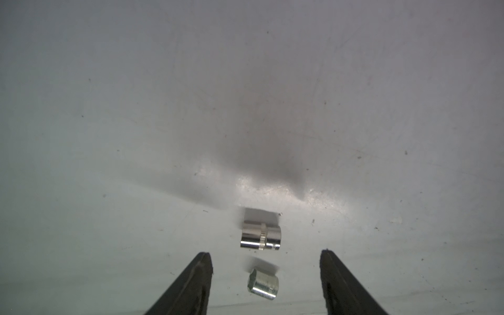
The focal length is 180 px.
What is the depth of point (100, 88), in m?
0.089
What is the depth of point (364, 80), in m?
0.088
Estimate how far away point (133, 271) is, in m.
0.140
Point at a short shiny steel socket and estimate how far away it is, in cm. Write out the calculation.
Pixel: (263, 283)
Endpoints: (248, 277), (278, 289)
Apparent size = √((278 - 248)² + (289 - 277)²) = 32 px
Physical size ≈ 2.4 cm
Distance = focal length · physical size / apparent size = 180 · 2.4 / 32 = 13.5 cm
